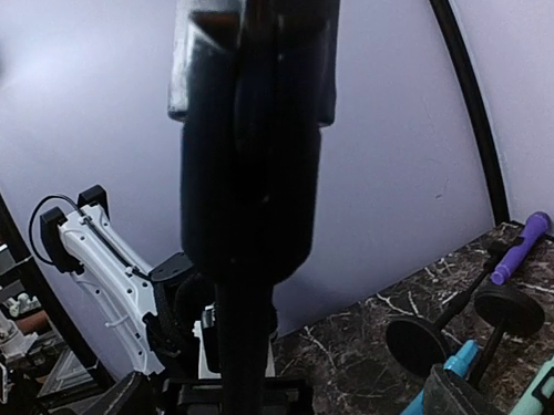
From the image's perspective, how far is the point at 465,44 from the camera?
26.95 inches

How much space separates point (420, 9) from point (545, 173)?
42.4 cm

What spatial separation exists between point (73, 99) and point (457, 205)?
2.749 ft

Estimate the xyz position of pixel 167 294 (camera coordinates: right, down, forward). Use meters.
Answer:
(-0.090, 0.072, 0.300)

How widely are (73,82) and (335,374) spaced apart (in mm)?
705

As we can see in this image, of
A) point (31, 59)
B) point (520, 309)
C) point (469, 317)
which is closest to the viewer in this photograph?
point (520, 309)

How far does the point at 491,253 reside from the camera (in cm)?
63.9

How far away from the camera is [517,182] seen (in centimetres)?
71.0

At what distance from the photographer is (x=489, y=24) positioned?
1.912 feet

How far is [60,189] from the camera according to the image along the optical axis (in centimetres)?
66.5

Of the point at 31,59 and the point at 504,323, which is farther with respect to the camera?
the point at 31,59

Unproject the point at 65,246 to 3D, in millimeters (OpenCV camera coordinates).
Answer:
(-268, 50, 430)

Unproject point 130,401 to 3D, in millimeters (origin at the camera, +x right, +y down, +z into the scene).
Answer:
(-35, 46, 77)

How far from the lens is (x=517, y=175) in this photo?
2.308ft

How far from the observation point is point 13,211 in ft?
2.156

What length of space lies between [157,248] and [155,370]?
276 millimetres

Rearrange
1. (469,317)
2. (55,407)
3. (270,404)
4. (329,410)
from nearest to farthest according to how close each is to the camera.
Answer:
(270,404)
(329,410)
(469,317)
(55,407)

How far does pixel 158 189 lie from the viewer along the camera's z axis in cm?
69.5

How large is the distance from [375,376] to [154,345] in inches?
14.05

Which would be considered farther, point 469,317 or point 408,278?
point 408,278

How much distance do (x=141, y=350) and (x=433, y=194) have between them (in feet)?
2.136

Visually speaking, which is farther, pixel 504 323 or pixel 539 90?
pixel 539 90

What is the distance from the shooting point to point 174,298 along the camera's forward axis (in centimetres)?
29.3
